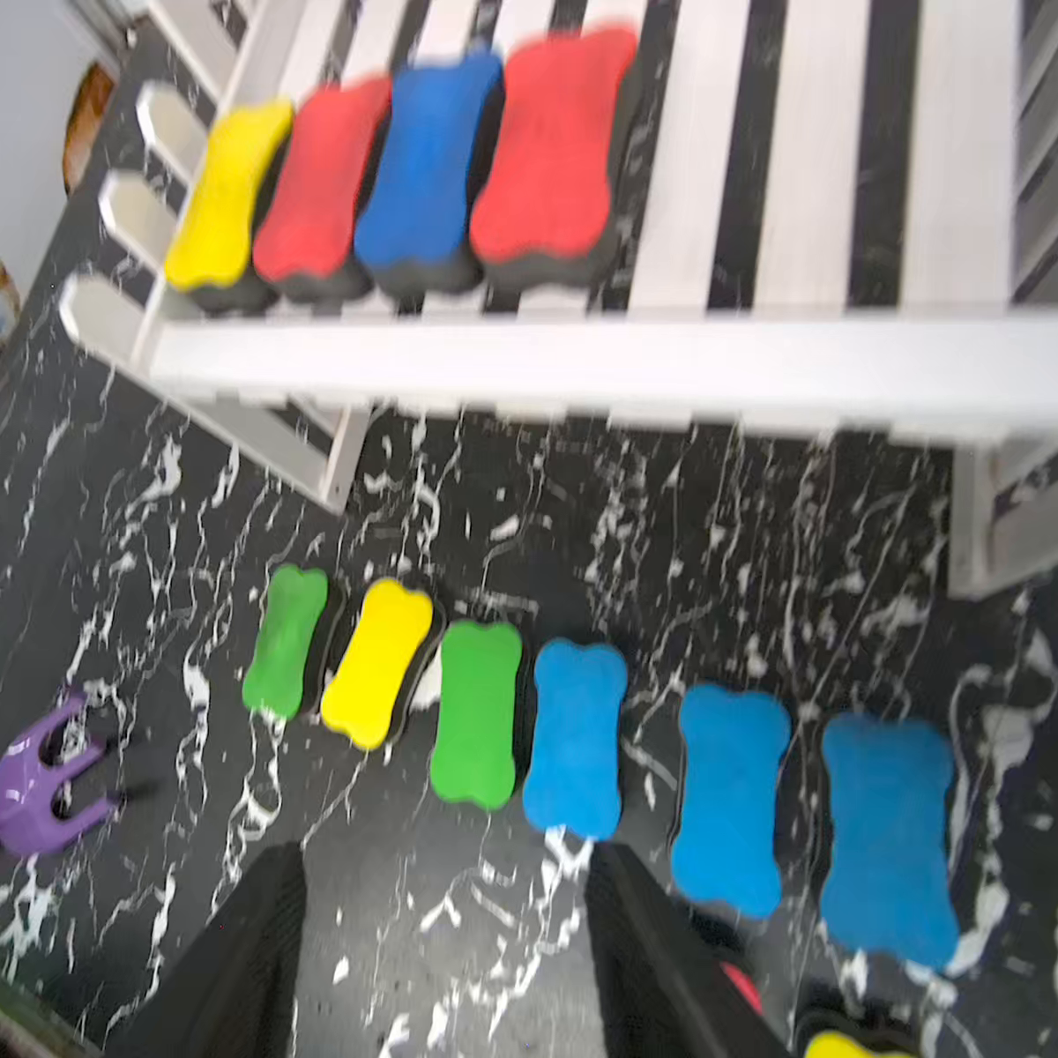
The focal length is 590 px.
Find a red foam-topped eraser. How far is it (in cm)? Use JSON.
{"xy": [546, 204], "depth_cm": 15.5}
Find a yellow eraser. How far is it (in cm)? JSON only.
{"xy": [393, 626], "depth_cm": 29.0}
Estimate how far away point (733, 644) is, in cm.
24.9
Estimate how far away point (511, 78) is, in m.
0.170
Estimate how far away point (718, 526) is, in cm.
26.4
